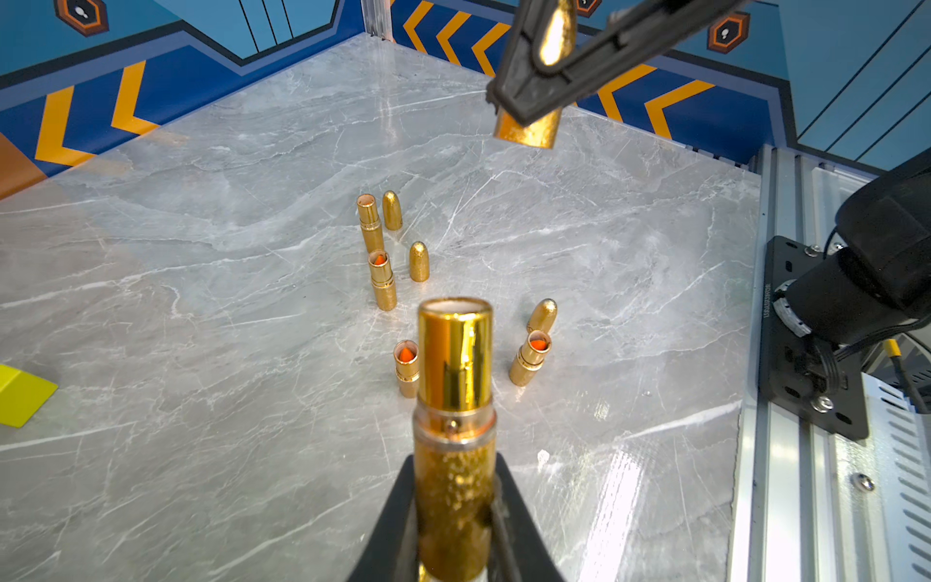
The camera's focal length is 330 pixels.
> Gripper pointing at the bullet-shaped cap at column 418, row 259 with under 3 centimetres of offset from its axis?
no
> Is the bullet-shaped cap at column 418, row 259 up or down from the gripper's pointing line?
Down.
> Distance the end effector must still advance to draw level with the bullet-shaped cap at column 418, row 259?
Roughly 210 millimetres.
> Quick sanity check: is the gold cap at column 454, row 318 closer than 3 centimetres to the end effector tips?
no
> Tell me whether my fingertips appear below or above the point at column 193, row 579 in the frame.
Above.
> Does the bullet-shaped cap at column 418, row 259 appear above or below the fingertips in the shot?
Above.
